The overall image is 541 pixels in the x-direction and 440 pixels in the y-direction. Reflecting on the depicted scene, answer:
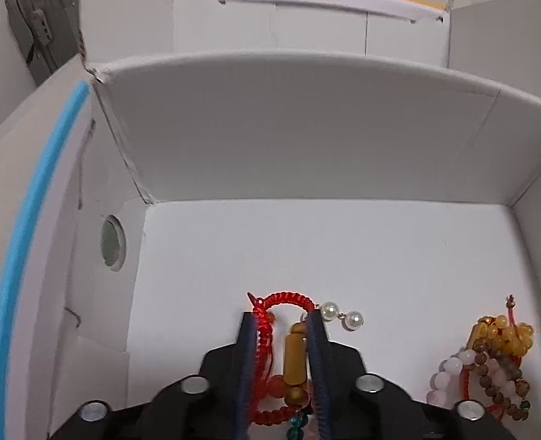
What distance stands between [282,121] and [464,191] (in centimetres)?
16.5

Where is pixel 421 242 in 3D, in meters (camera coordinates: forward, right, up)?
(0.232, 0.114, -0.016)

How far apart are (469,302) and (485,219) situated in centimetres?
8.5

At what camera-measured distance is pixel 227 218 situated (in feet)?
0.780

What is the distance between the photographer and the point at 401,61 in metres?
0.154

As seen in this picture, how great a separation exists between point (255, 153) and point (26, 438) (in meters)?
0.194

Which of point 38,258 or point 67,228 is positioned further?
point 67,228

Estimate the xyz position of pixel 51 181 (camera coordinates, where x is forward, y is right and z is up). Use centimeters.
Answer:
(11.6, -9.1, 1.7)

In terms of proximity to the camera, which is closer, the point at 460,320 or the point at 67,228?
the point at 67,228

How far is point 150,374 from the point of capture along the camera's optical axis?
180 mm

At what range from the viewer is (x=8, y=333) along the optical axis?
0.082m

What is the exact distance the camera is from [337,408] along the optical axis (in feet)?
0.226

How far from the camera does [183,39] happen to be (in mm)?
335

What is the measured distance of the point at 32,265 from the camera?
0.100 metres

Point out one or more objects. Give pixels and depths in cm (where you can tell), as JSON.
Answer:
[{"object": "open white cardboard box", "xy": [310, 159], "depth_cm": 21.4}, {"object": "yellow tube bead", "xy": [295, 359]}]

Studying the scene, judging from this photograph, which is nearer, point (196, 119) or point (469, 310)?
point (196, 119)

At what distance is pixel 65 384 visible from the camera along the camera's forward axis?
111 mm

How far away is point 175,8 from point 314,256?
321 millimetres
